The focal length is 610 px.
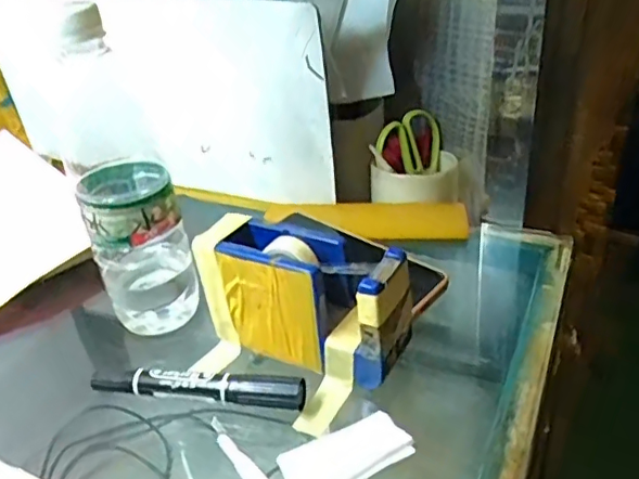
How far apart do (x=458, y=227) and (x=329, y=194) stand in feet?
0.412

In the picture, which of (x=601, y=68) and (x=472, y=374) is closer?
(x=472, y=374)

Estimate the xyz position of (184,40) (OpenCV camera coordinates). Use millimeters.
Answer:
(-125, -185, 563)

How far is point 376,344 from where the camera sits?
35.4 cm

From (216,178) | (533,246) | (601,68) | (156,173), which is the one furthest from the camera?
(601,68)

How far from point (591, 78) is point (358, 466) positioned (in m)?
0.751

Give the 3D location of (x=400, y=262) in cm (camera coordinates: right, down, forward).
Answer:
(4.9, 1.4, 36.2)

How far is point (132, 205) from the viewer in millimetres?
391

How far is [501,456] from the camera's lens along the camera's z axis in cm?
33.6

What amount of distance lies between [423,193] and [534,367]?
23.0 cm

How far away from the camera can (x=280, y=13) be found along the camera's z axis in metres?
0.488

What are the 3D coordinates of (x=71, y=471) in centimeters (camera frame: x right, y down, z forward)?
(-21.9, 20.5, 53.4)

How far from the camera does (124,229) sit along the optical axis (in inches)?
15.62

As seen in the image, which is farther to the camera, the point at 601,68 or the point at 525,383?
the point at 601,68

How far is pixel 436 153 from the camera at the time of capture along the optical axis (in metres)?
0.612

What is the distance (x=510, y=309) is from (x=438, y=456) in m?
0.153

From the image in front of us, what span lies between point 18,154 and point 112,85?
0.118 metres

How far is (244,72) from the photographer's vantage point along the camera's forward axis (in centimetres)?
55.0

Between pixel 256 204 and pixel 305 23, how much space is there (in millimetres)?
197

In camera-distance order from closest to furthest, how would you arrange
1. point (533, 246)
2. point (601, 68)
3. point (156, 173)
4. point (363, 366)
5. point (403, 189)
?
1. point (363, 366)
2. point (156, 173)
3. point (533, 246)
4. point (403, 189)
5. point (601, 68)

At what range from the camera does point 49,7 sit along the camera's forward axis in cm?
62.2

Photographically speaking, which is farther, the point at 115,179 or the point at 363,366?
the point at 115,179

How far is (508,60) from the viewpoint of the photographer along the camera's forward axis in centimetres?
46.4
